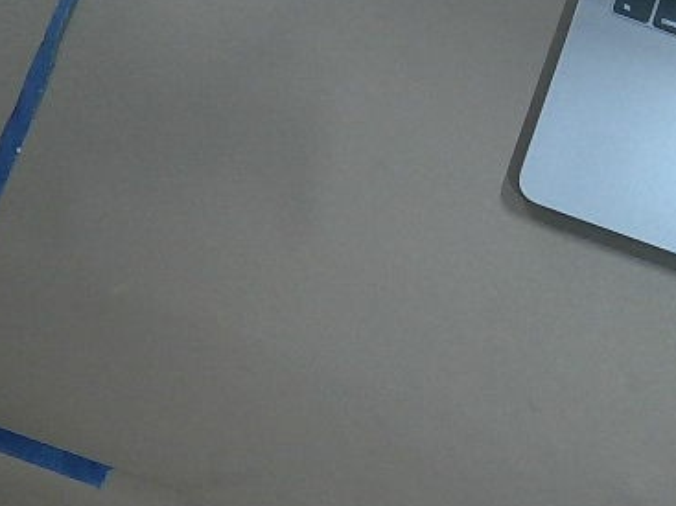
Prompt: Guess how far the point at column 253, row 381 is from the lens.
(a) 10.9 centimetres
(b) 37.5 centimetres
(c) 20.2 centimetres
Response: (b)

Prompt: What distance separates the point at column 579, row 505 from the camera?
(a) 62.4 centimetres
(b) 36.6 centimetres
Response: (b)

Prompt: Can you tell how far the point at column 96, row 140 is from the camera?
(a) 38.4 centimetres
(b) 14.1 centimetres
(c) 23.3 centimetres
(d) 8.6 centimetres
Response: (a)

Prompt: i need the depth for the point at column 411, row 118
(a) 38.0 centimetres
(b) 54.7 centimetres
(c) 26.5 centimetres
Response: (a)

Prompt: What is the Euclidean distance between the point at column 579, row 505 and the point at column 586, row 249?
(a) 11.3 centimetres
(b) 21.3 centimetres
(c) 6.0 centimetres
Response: (a)

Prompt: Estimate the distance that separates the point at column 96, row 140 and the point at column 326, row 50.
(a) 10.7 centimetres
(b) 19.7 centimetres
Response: (a)

